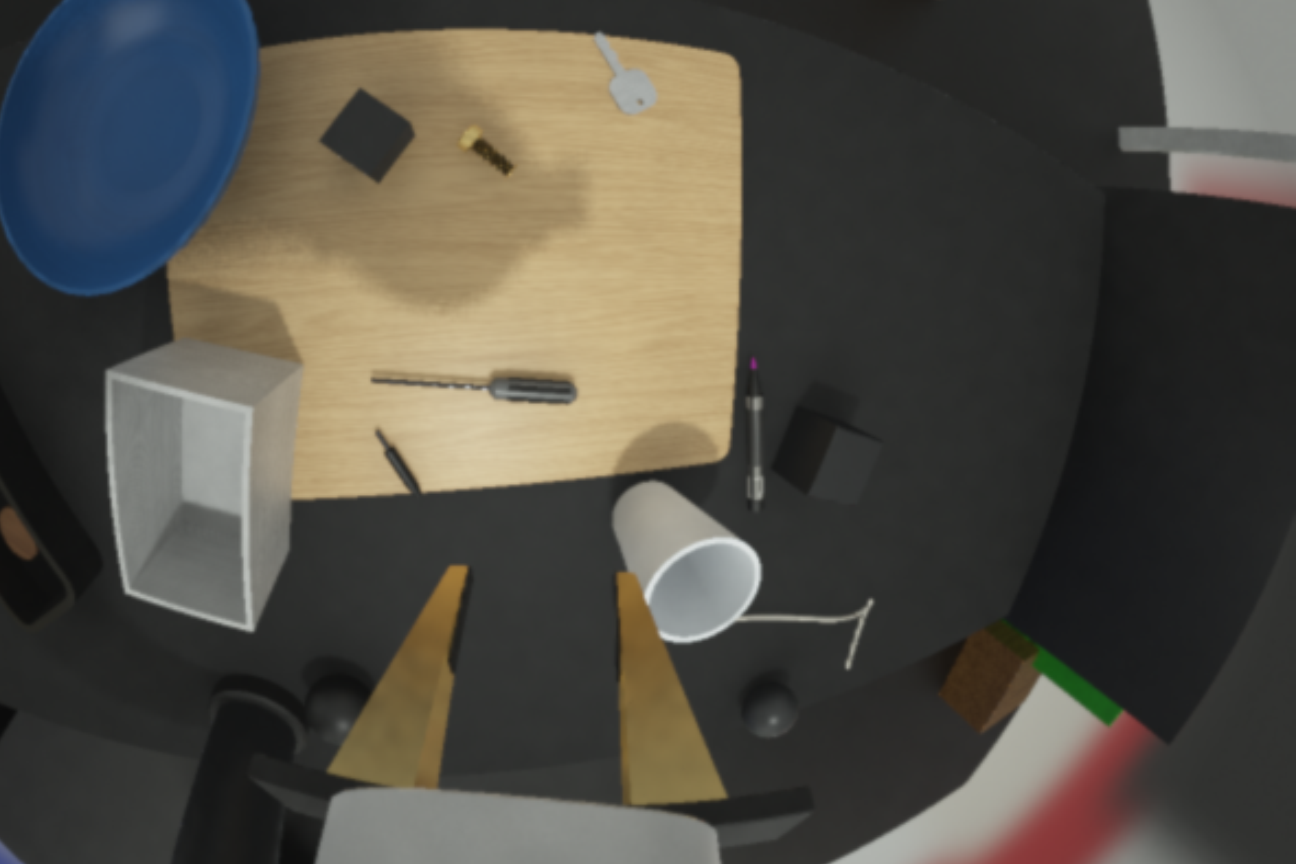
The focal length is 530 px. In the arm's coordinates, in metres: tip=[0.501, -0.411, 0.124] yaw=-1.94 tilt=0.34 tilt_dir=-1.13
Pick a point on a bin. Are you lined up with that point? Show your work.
Bin: at (200, 476)
Spot straight below the gripper: (494, 399)
Error right in the picture ≈ -0.197 m
Error up in the picture ≈ -0.046 m
Picture right, in the arm's axes = (cos(yaw), sin(yaw)) = (cos(-1.94), sin(-1.94)) = (-0.361, -0.933)
Picture up, in the arm's axes = (-sin(yaw), cos(yaw)) = (0.933, -0.361)
Move = error right × picture right + error up × picture up = -0.197 × (-0.361, -0.933) + (-0.046) × (0.933, -0.361) = (0.028, 0.200) m
New position = tip + move = (0.501, -0.411) + (0.028, 0.200) = (0.529, -0.211) m
Length of the move = √(0.028² + 0.200²) = 0.202 m
Lined up (within 0.02 m)? 0.202 ≥ 0.02, so no
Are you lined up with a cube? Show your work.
Cube: at (369, 134)
Spot straight below the gripper: (494, 399)
Error right in the picture ≈ -0.066 m
Error up in the picture ≈ 0.145 m
Picture right, in the arm's axes = (cos(yaw), sin(yaw)) = (cos(-1.94), sin(-1.94)) = (-0.361, -0.933)
Picture up, in the arm's axes = (-sin(yaw), cos(yaw)) = (0.933, -0.361)
Move = error right × picture right + error up × picture up = -0.066 × (-0.361, -0.933) + 0.145 × (0.933, -0.361) = (0.159, 0.009) m
New position = tip + move = (0.501, -0.411) + (0.159, 0.009) = (0.660, -0.402) m
Length of the move = √(0.159² + 0.009²) = 0.159 m
Lined up (within 0.02 m)? 0.159 ≥ 0.02, so no
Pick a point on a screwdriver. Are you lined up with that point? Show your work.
Screwdriver: at (507, 389)
Spot straight below the gripper: (494, 399)
Error right in the picture ≈ 0.007 m
Error up in the picture ≈ 0.007 m
Picture right, in the arm's axes = (cos(yaw), sin(yaw)) = (cos(-1.94), sin(-1.94)) = (-0.361, -0.933)
Picture up, in the arm's axes = (-sin(yaw), cos(yaw)) = (0.933, -0.361)
Move = error right × picture right + error up × picture up = 0.007 × (-0.361, -0.933) + 0.007 × (0.933, -0.361) = (0.004, -0.009) m
New position = tip + move = (0.501, -0.411) + (0.004, -0.009) = (0.505, -0.420) m
Length of the move = √(0.004² + (-0.009)²) = 0.010 m
Lined up (within 0.02 m)? 0.010 < 0.02, so yes
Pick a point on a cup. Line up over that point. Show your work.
Cup: at (694, 577)
Spot straight below the gripper: (494, 399)
Error right in the picture ≈ 0.117 m
Error up in the picture ≈ -0.112 m
Picture right, in the arm's axes = (cos(yaw), sin(yaw)) = (cos(-1.94), sin(-1.94)) = (-0.361, -0.933)
Picture up, in the arm's axes = (-sin(yaw), cos(yaw)) = (0.933, -0.361)
Move = error right × picture right + error up × picture up = 0.117 × (-0.361, -0.933) + (-0.112) × (0.933, -0.361) = (-0.147, -0.069) m
New position = tip + move = (0.501, -0.411) + (-0.147, -0.069) = (0.354, -0.480) m
Length of the move = √((-0.147)² + (-0.069)²) = 0.162 m
Already lined up (within 0.02 m)? 0.162 ≥ 0.02, so no
